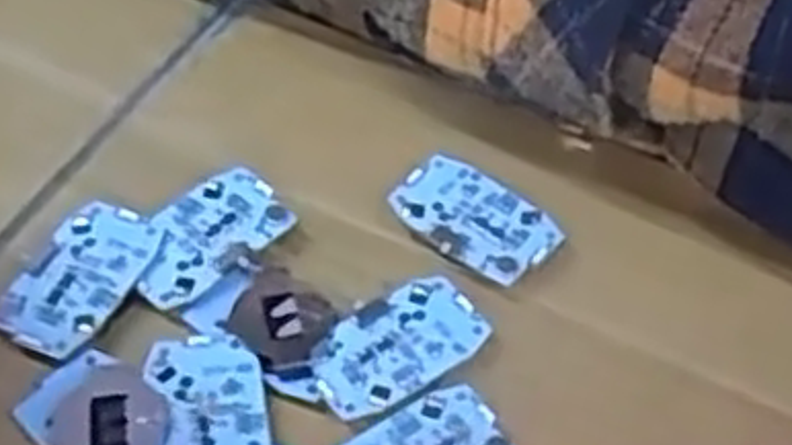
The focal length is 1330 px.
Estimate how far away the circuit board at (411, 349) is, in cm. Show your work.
Edge pixels: (315, 393), (472, 303)
Real size ≈ 3.0 cm
Size in pixels = √((472 - 315)² + (393 - 303)²) = 181 px
Distance from the camera = focal length · real size / size in pixels = 1330 · 3.0 / 181 = 22.0 cm
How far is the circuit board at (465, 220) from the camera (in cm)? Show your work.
Edge pixels: (404, 177), (546, 263)
Real size ≈ 3.0 cm
Size in pixels = √((546 - 404)² + (263 - 177)²) = 166 px
Distance from the camera = focal length · real size / size in pixels = 1330 · 3.0 / 166 = 24.0 cm
